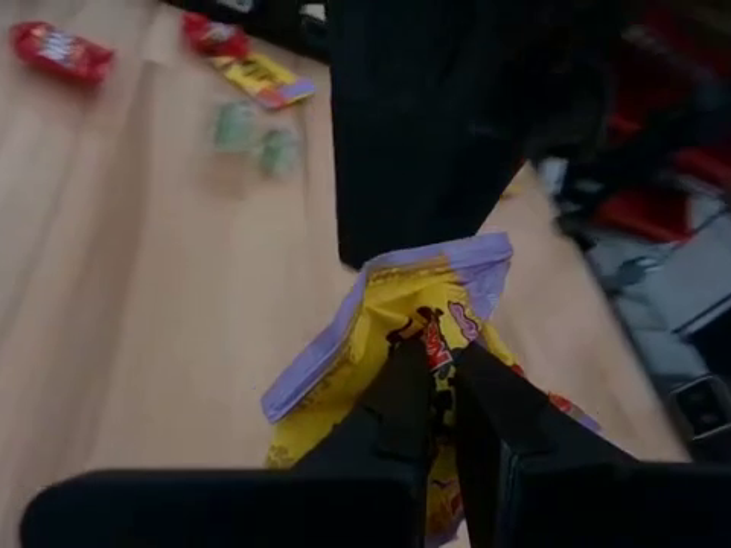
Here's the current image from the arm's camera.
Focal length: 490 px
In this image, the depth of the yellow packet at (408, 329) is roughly ten centimetres.
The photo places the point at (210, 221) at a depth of thirty-four centimetres.
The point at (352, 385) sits ten centimetres from the camera.
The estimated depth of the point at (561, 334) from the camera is forty-five centimetres.
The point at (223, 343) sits twenty-nine centimetres from the camera.
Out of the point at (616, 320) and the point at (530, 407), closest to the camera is the point at (530, 407).
